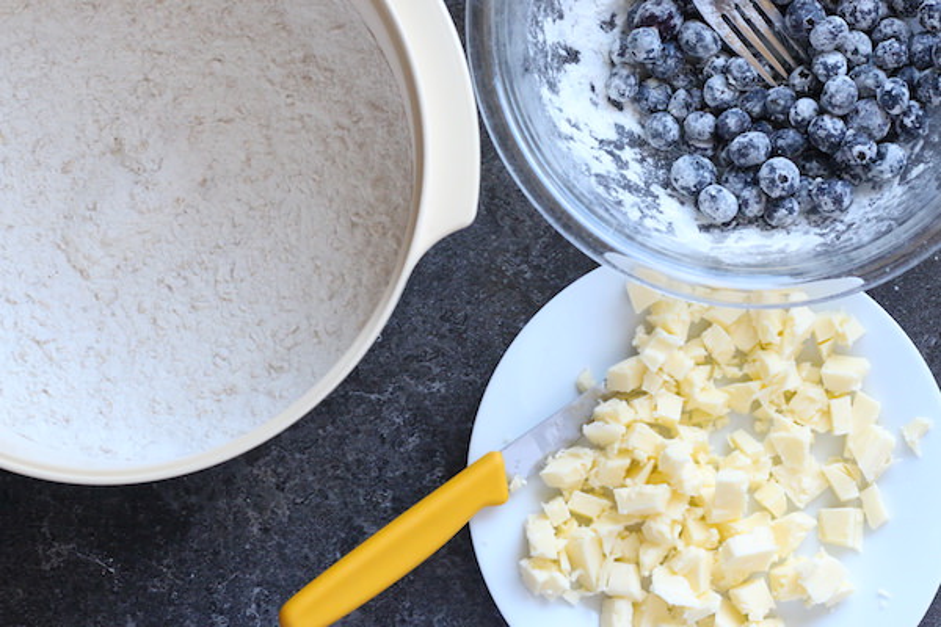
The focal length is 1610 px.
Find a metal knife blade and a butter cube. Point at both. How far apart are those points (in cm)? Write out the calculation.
Metal knife blade: at (549, 434), depth: about 65.4 cm
Butter cube: at (824, 580), depth: about 64.4 cm
Offset across the image: about 12.4 cm
Depth offset = 65.4 - 64.4 = 1.0 cm
Straight-line distance = sqrt(offset across the image^2 + depth offset^2) = sqrt(12.4^2 + 1.0^2) = 12.4 cm
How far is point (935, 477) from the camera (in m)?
0.66
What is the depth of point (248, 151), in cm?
62.9
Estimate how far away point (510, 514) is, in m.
0.66
